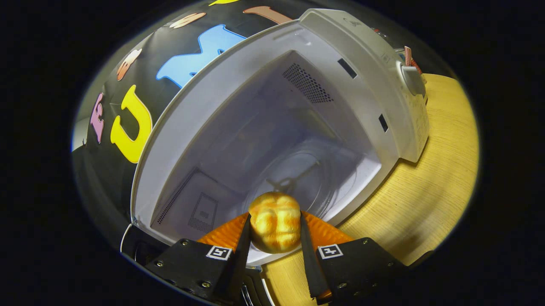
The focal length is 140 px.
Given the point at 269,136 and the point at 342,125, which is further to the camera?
the point at 269,136

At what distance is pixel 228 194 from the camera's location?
0.316 m

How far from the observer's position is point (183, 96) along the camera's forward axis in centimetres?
6.8

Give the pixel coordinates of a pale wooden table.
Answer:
[429,182]

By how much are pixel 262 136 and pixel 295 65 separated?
0.213m

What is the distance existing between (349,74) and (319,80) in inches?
1.14

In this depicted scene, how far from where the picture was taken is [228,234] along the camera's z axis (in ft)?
0.290

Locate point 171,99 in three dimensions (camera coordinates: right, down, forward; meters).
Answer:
(-0.356, -0.233, 0.332)

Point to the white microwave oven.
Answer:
(383,80)

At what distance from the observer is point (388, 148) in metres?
0.125

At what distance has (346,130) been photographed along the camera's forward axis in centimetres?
14.4

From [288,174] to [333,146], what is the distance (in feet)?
0.337

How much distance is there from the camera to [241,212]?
270mm

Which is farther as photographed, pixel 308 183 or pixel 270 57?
pixel 308 183

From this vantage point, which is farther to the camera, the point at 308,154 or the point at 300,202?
the point at 308,154

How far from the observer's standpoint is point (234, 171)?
0.317 m

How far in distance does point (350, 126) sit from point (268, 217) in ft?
0.430

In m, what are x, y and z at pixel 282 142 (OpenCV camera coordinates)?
(0.014, -0.043, 0.318)

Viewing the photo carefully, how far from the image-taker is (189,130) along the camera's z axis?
0.263 ft
